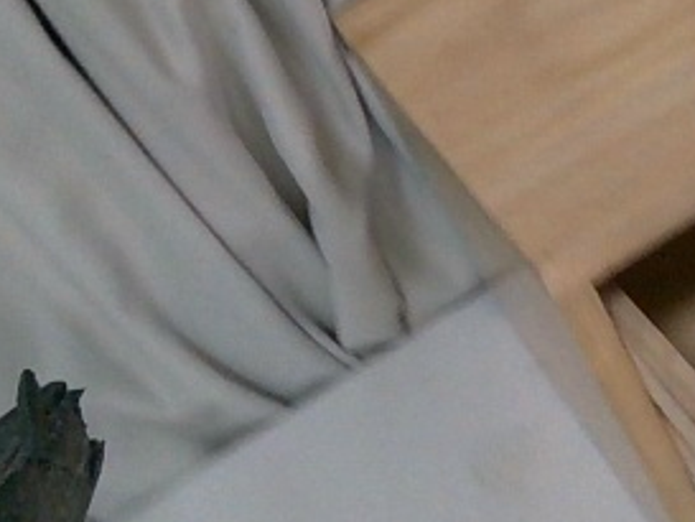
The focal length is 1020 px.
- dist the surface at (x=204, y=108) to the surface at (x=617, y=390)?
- 26.5 centimeters
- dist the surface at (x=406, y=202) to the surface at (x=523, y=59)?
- 20.6 centimeters
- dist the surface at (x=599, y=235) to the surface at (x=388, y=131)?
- 27.3 centimeters
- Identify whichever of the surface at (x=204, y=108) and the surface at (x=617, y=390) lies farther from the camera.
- The surface at (x=204, y=108) is the farther one.
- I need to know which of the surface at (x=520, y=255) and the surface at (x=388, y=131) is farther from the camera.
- The surface at (x=388, y=131) is farther.
